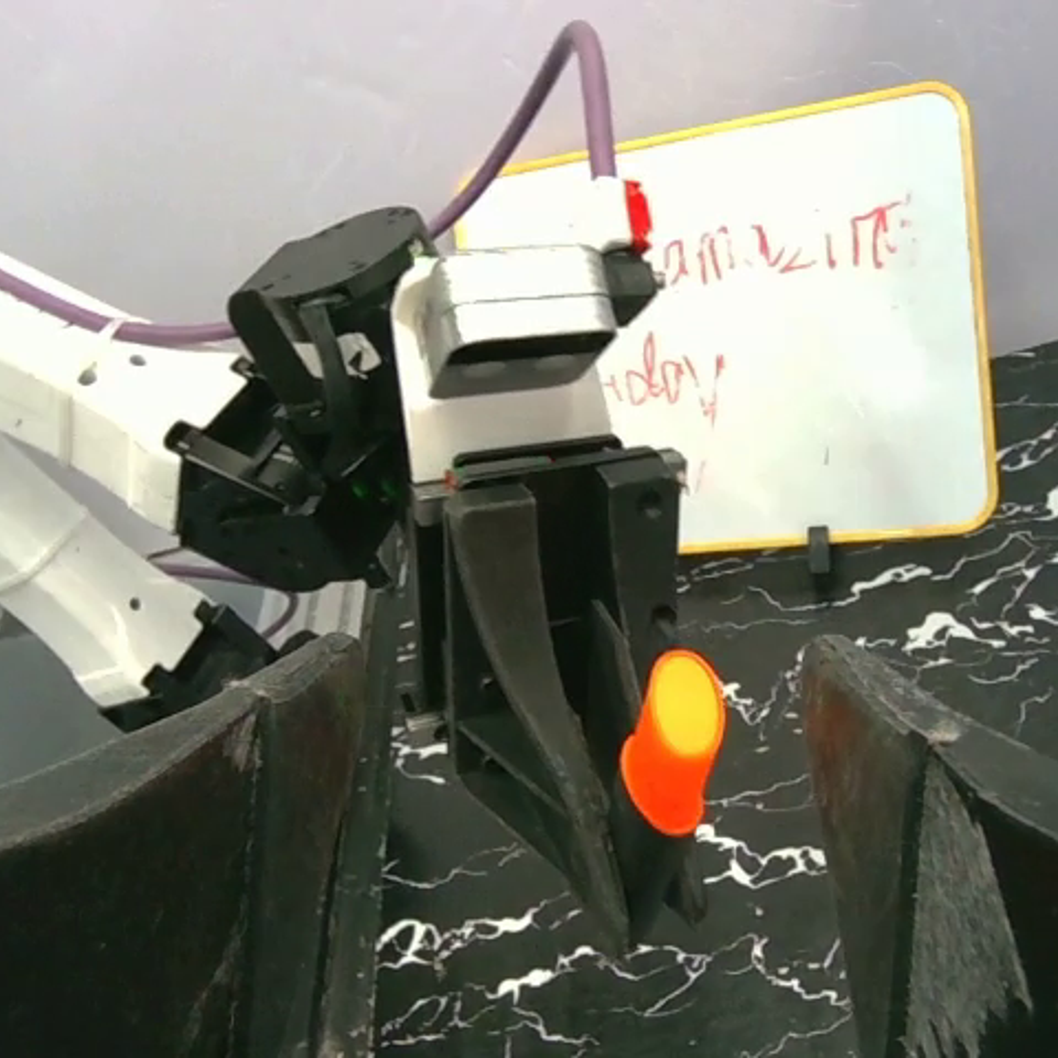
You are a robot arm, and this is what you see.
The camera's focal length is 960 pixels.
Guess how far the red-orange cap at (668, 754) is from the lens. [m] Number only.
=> 0.194
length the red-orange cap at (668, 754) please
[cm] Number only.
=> 4.1
